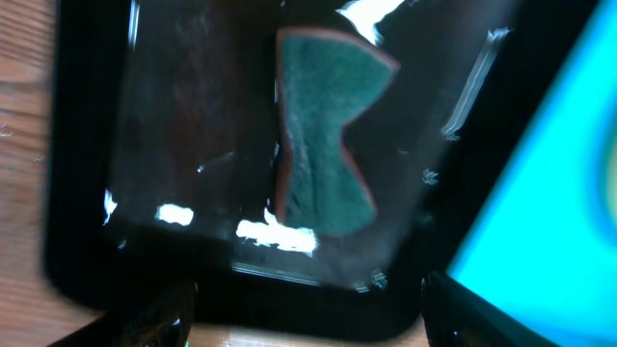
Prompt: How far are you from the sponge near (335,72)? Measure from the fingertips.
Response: Approximately 101mm.

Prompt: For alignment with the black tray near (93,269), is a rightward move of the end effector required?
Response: no

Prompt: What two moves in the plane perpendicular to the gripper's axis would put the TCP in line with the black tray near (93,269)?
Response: It's 115mm to the left and 46mm down.

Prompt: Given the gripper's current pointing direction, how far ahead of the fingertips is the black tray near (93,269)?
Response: About 55mm along the axis.

